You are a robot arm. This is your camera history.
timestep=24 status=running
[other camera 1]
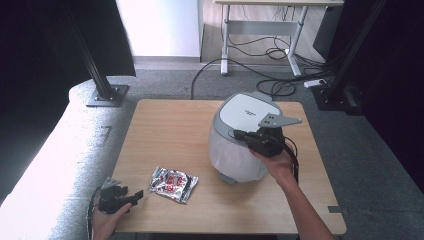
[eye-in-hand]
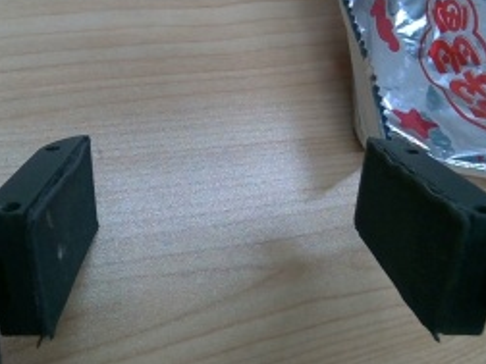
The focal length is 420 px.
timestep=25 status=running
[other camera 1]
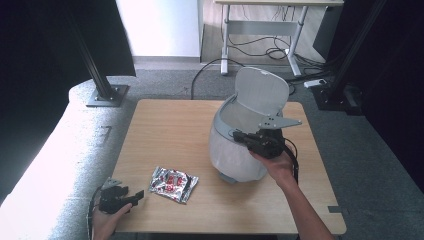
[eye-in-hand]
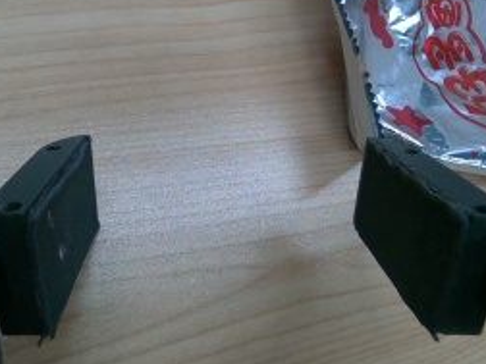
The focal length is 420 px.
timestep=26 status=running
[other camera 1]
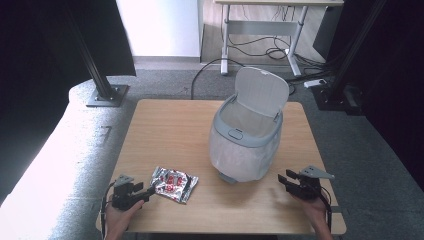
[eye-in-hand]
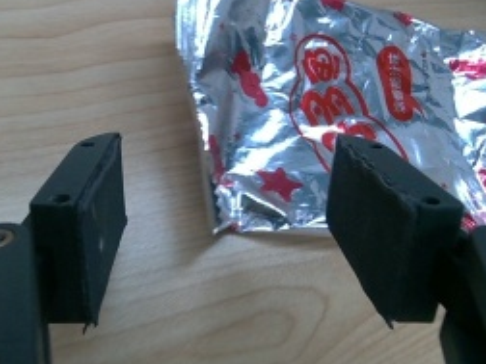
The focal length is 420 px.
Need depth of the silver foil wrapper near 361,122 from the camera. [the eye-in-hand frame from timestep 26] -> 16.6 cm
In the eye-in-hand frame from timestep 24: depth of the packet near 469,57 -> 17.1 cm
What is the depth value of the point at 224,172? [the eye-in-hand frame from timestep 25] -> 12.2 cm
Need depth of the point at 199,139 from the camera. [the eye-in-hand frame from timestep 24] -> 12.4 cm
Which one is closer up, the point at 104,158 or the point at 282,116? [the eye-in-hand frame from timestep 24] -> the point at 104,158
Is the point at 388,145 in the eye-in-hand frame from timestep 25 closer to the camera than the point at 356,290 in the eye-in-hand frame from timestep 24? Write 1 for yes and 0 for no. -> 1
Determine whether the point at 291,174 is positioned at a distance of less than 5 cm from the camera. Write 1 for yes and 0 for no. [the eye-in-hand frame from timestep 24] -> 0
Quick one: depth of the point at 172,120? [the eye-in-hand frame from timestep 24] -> 12.3 cm
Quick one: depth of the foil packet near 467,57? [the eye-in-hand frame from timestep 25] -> 17.1 cm
